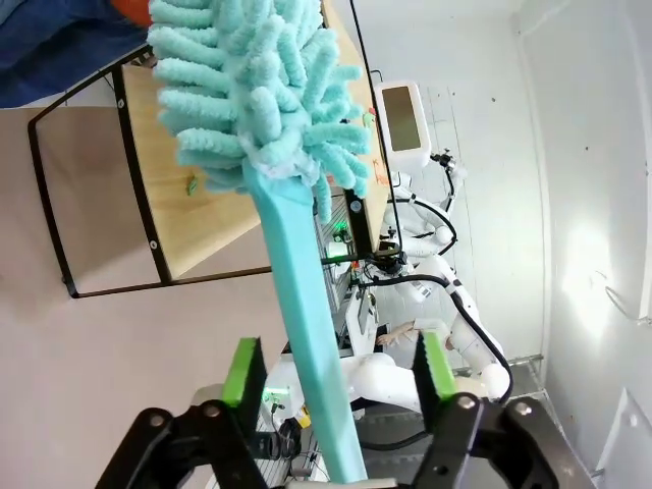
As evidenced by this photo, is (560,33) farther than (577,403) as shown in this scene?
No

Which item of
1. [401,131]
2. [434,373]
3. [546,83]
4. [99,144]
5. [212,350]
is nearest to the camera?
[434,373]

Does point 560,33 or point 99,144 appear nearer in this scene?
point 99,144

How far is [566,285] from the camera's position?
3.06 meters

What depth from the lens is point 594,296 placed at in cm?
247.8

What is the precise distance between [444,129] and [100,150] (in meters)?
3.47

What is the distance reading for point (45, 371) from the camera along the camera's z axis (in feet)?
0.96

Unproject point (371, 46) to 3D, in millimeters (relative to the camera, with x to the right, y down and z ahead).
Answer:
(445, -2010, 3259)

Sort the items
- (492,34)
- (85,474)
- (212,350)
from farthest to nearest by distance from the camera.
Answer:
(492,34) > (212,350) > (85,474)

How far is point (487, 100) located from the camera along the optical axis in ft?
10.46

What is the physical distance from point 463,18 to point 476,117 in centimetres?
102.5

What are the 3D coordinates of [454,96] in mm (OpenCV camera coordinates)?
(1256, -1501, 3255)

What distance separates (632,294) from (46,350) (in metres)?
2.86

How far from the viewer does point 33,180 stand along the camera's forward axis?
0.31 metres

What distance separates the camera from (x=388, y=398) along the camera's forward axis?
926mm

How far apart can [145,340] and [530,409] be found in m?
0.49

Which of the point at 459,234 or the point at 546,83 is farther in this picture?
the point at 459,234

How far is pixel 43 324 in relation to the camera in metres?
0.30

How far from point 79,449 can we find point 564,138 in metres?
3.47

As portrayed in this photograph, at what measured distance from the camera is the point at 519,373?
393.4cm

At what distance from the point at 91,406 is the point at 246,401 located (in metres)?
0.37

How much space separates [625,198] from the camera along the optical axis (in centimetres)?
186.9

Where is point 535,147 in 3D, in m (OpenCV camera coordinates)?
(2.099, -1.031, 3.208)
